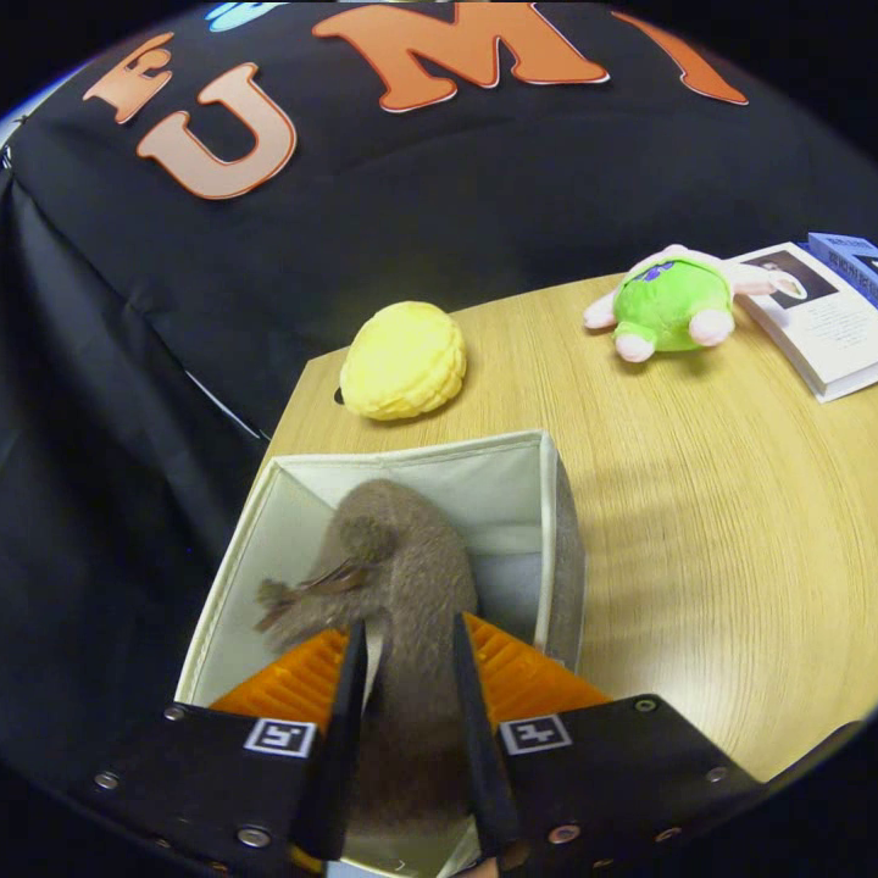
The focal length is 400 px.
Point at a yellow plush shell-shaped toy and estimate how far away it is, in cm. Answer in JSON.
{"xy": [403, 357], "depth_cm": 42.2}
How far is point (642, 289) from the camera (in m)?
0.321
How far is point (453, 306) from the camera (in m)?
0.689
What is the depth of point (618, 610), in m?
0.258
